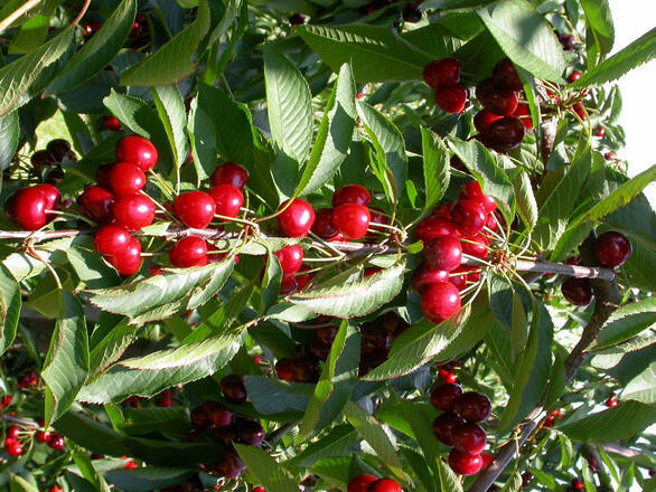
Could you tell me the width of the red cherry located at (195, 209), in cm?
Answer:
The true width of the red cherry located at (195, 209) is 2.1 centimeters.
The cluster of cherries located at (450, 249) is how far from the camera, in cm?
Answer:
The distance between the lens and the cluster of cherries located at (450, 249) is 53.3 centimeters.
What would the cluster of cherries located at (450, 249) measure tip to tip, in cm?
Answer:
The longest measurement of the cluster of cherries located at (450, 249) is around 8.3 centimeters.
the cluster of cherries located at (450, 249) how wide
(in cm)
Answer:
The breadth of the cluster of cherries located at (450, 249) is about 4.1 centimeters.
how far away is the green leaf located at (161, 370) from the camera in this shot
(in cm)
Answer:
Looking through the camera, the green leaf located at (161, 370) is about 53.0 centimeters away.
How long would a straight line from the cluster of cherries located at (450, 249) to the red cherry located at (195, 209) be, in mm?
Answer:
The cluster of cherries located at (450, 249) and the red cherry located at (195, 209) sit about 142 millimeters from each other.
